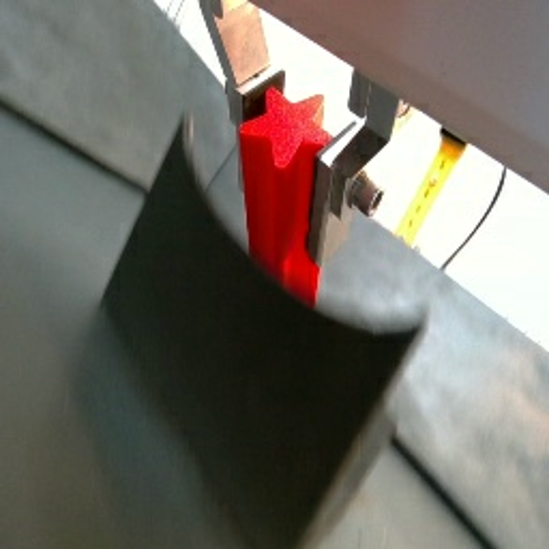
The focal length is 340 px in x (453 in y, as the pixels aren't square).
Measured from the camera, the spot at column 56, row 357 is 111 mm away.
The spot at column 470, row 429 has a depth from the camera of 299 mm.
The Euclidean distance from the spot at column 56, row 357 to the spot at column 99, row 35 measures 340 mm.
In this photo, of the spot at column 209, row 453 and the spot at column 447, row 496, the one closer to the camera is the spot at column 209, row 453.
